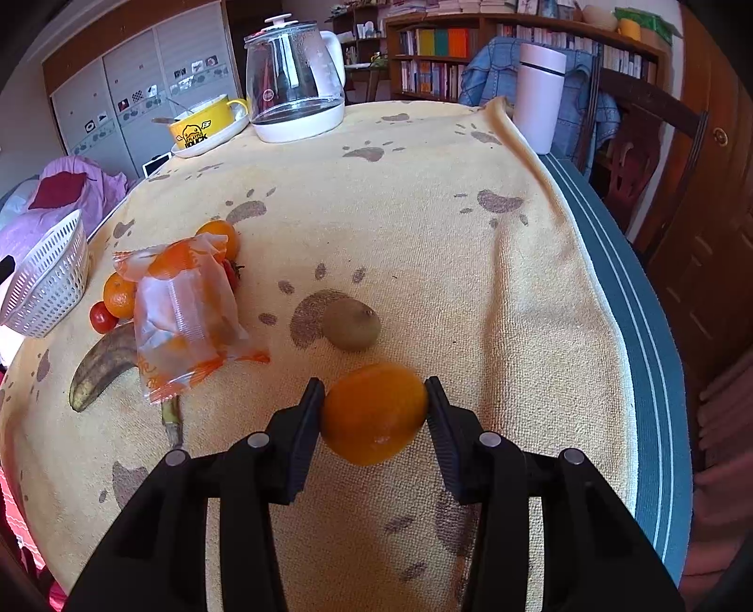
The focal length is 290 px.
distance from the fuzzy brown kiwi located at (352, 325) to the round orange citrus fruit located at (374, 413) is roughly 2.0 inches
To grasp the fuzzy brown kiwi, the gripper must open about 1.2 inches.
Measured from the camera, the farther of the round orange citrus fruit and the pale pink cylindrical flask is the pale pink cylindrical flask.
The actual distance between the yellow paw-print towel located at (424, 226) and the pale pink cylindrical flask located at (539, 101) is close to 10.8 inches.
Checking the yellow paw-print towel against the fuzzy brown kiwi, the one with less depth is the fuzzy brown kiwi.
